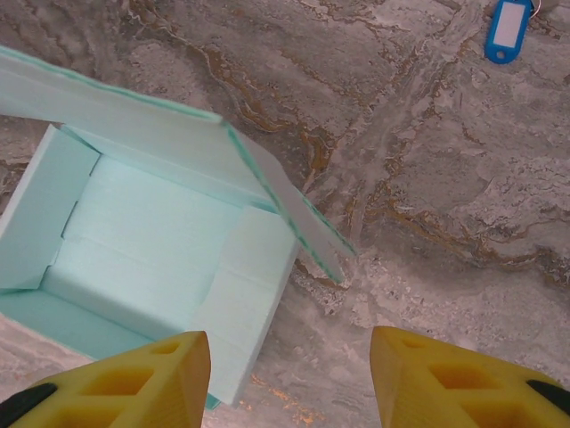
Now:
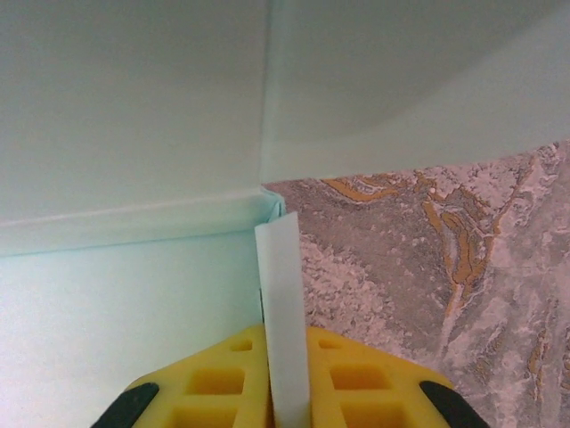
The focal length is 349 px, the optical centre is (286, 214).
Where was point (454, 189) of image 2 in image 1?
[316, 127]
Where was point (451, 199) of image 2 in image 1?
[313, 131]
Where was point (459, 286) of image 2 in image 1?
[313, 169]
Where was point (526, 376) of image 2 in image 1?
[344, 214]
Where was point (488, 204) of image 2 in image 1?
[332, 134]
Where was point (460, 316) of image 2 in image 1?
[313, 183]
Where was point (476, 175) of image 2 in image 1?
[327, 121]
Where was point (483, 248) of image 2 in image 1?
[327, 153]
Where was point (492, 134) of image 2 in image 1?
[335, 102]
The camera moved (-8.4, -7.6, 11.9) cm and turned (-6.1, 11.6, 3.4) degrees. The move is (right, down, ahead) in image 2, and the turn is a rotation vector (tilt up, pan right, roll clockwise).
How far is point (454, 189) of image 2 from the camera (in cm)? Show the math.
Same point in image 1: (316, 127)
Lens distortion: small
Corrected for the turn = (316, 127) rotated by (6.1, -11.6, -3.4) degrees = (238, 86)
Shift in x = 238 - 454 = -216 px
Pixels from centre = 238 - 286 = -48 px
Depth = (focal length * move right - pixels from centre * move ahead) / shift = (349 * (-8.4) - (-48) * 11.9) / (-216) = (-2931.6 - (-571.2)) / (-216) = -2360.4 / (-216) = 10.9 cm
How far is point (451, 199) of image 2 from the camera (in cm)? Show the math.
Same point in image 1: (313, 131)
Lens distortion: small
Corrected for the turn = (313, 131) rotated by (6.1, -11.6, -3.4) degrees = (235, 90)
Shift in x = 235 - 451 = -216 px
Pixels from centre = 235 - 286 = -51 px
Depth = (focal length * move right - pixels from centre * move ahead) / shift = (349 * (-8.4) - (-51) * 11.9) / (-216) = (-2931.6 - (-606.9)) / (-216) = -2324.7 / (-216) = 10.8 cm
